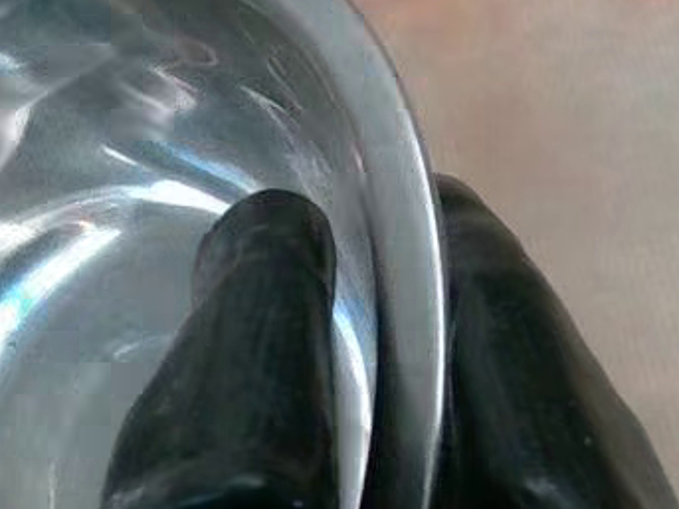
Input: From where the camera stands, is the spot at pixel (519, 311) or the spot at pixel (68, 472) closer? Reply in plain English.
Output: Pretty sure it's the spot at pixel (519, 311).
Input: Which has the larger depth value, the spot at pixel (398, 440) or the spot at pixel (594, 117)? Reply in plain English.
Output: The spot at pixel (594, 117) is more distant.
Input: From this vantage point, how far off is the spot at pixel (84, 199)? Roughly is fine. Reply in plain English.
Output: Somewhere near 145 mm.
Input: How far does the camera sit from the spot at pixel (517, 145)? Roughly is fine. Reply in plain English.
Output: 138 mm.
Input: Along the viewing direction, how far away is the spot at pixel (191, 189)? Roughly is fine. Reply in plain English.
Output: It's about 137 mm away.
